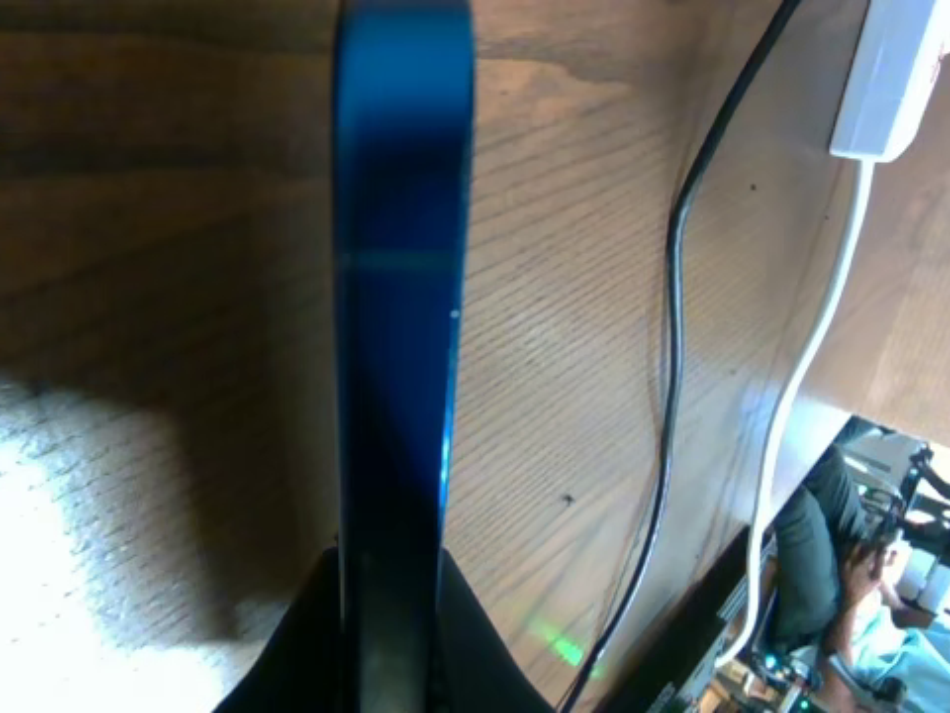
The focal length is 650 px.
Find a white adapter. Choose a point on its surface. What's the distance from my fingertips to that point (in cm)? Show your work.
Where the fingertips would meet: at (383, 585), depth ≈ 9.5 cm
White adapter: at (907, 36), depth ≈ 27.9 cm
Forward = object depth − fingertip depth = 27.9 − 9.5 = 18.4 cm
Right of the fingertips ≈ 22.7 cm
Down from the fingertips ≈ -17.4 cm
Total distance = √(forward² + right² + down²) = √(18.4² + 22.7² + (-17.4)²) = 34.0 cm
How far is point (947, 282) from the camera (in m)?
0.664
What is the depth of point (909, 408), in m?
0.740
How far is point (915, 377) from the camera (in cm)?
72.1
